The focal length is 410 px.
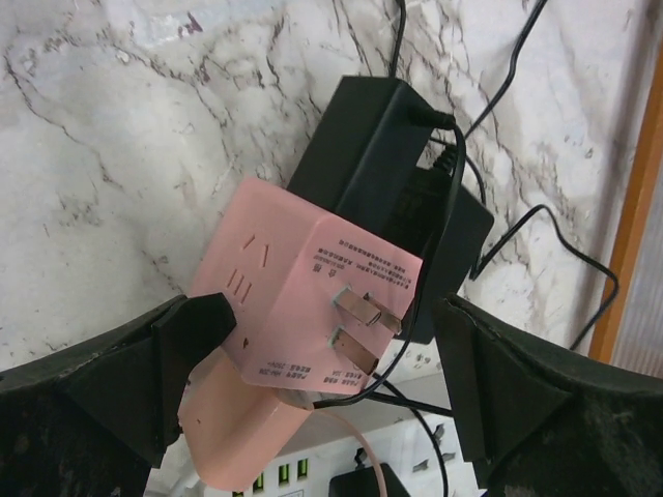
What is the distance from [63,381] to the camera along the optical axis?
0.074m

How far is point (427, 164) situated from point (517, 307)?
0.415 feet

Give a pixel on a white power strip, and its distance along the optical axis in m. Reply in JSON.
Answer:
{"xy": [402, 454], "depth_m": 0.222}

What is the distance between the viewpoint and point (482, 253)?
0.245 meters

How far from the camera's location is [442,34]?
196 mm

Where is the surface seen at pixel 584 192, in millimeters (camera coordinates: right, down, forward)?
(167, -40, 268)

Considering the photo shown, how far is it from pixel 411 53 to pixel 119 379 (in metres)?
0.181

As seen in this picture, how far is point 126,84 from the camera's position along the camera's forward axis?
0.150 meters

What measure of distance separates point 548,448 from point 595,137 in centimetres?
25.1

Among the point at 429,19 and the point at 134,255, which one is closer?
the point at 134,255

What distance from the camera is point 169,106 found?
6.21 inches

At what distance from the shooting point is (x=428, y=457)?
0.231 metres

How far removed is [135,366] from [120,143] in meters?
0.095

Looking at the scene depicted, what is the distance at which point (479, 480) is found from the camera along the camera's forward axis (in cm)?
10.7

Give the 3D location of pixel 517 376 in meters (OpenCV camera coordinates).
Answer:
(0.038, 0.026, 0.083)

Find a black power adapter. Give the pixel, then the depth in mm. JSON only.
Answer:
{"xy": [383, 176], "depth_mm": 143}

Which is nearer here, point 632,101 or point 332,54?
point 332,54

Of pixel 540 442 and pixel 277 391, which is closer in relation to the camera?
pixel 540 442

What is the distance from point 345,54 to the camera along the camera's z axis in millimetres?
179

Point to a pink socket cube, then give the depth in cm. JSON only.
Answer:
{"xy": [300, 280], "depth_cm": 12.1}
